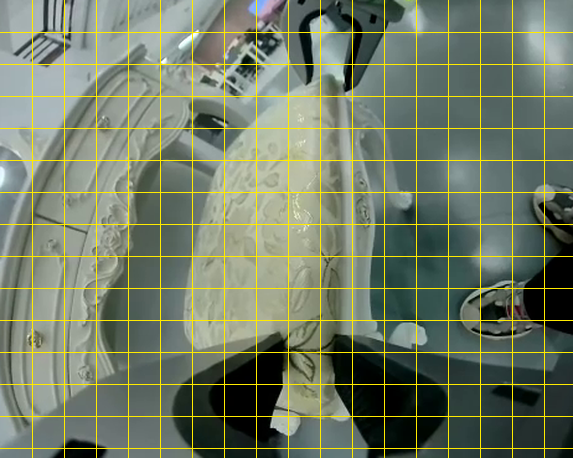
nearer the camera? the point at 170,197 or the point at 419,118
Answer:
The point at 419,118.
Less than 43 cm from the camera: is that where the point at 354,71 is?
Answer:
Yes.
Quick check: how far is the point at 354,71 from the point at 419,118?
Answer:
52.9 cm.
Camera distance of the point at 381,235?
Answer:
49.9 cm.
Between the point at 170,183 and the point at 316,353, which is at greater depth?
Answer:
The point at 170,183.
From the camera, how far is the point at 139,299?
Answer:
61.4 cm.
